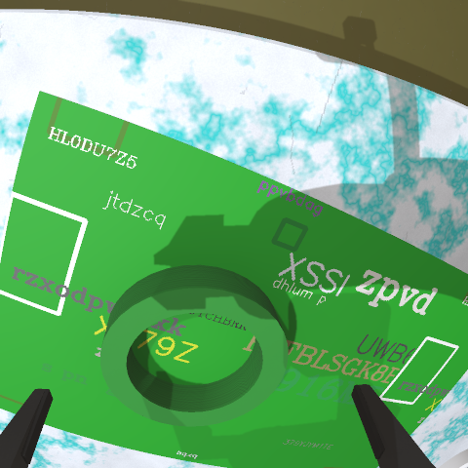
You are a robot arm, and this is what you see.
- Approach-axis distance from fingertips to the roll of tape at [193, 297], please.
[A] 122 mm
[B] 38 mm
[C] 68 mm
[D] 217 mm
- [C] 68 mm
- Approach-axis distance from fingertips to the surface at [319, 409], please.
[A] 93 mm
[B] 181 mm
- [A] 93 mm
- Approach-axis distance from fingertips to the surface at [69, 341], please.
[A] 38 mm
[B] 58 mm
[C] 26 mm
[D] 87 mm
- [D] 87 mm
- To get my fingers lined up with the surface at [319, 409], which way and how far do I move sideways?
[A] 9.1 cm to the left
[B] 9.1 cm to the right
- [B] 9.1 cm to the right
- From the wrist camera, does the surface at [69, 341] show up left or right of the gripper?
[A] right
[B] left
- [B] left
